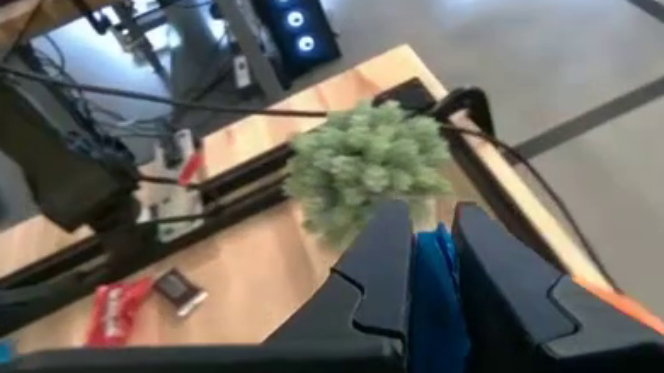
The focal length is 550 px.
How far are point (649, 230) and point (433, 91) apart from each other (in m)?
1.00

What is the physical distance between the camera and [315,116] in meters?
0.72

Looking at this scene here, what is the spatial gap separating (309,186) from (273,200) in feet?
0.56

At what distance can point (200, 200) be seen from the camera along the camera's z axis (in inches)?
26.29

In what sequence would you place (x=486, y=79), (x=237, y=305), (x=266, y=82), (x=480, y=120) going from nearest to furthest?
(x=237, y=305) → (x=480, y=120) → (x=266, y=82) → (x=486, y=79)

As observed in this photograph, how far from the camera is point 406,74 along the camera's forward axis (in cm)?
72.9

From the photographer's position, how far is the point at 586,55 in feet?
6.10

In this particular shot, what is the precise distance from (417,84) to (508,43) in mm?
1559

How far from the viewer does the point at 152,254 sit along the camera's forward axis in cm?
65.1

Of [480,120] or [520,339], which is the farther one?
[480,120]

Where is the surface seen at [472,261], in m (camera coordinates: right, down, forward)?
(0.021, 0.011, 0.083)

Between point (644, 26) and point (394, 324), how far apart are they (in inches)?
86.72

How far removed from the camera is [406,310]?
71 mm

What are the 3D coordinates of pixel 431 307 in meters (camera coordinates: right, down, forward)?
(0.016, 0.019, 0.088)

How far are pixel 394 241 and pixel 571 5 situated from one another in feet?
7.66

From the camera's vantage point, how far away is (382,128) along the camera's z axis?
0.47 metres

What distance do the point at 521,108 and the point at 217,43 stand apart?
1.41 meters

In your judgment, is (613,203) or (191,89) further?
(191,89)

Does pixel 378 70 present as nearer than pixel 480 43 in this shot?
Yes

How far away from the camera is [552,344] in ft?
0.20

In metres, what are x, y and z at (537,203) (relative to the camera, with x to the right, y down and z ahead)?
(0.198, 0.016, 0.517)

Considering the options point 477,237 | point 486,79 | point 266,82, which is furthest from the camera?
point 486,79

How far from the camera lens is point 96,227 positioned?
61.9 centimetres
